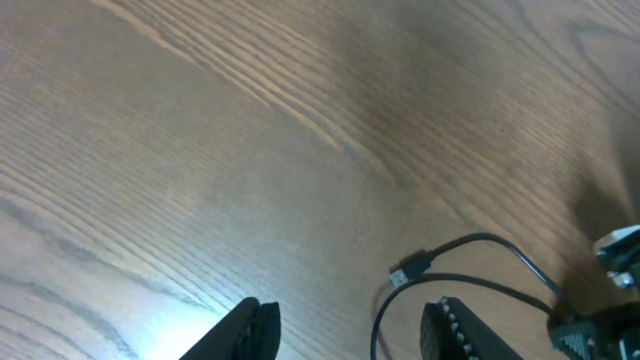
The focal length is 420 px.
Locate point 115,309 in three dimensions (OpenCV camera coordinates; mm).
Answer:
(-175, 111, 373)

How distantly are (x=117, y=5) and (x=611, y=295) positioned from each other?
56.3 cm

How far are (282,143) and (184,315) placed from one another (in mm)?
176

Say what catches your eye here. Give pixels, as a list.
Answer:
- cable (480, 237)

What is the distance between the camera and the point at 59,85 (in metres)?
0.396

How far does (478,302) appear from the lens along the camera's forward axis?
39.0 centimetres

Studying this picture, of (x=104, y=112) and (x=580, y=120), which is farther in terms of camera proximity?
(x=580, y=120)

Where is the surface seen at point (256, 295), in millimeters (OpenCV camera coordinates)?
(-56, 103, 381)

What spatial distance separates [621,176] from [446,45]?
0.232 m

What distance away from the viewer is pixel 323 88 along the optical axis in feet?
1.344

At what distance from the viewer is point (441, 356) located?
91mm

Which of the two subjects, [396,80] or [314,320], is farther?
[396,80]

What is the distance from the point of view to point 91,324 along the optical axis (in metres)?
0.370

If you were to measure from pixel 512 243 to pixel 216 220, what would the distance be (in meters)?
0.285

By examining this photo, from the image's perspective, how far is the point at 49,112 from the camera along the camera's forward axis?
15.44 inches

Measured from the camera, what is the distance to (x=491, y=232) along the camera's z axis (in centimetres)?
40.0

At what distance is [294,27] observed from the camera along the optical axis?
1.367 feet

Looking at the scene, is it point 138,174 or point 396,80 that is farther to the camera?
point 396,80
